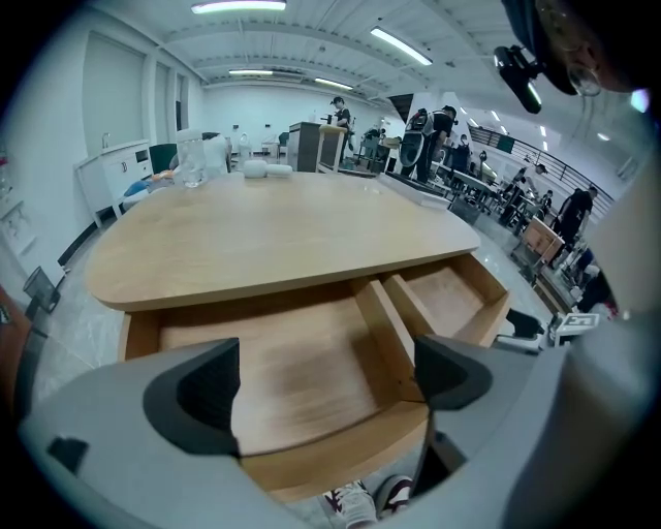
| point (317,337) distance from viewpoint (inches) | 8 |
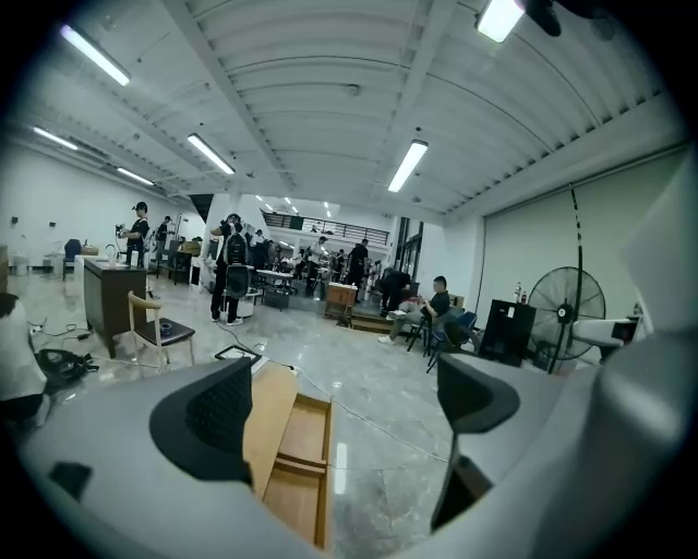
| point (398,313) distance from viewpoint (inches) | 99 |
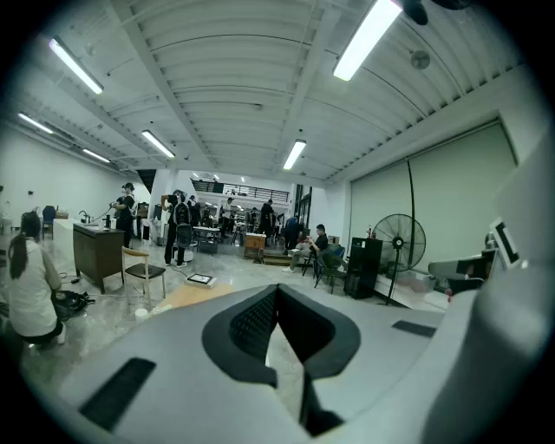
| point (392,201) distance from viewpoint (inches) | 83 |
